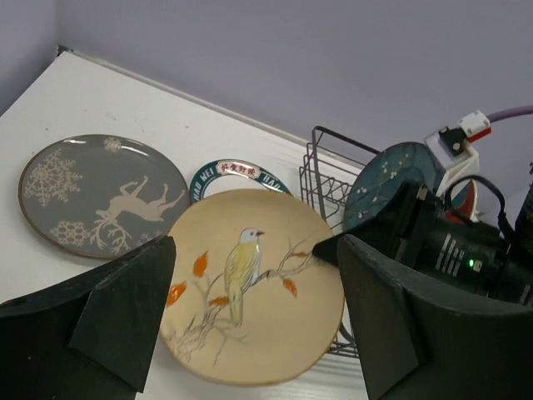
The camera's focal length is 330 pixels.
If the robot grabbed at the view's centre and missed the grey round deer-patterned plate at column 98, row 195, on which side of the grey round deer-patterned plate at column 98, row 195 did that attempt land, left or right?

right

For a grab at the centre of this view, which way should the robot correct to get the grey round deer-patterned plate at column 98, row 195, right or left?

left

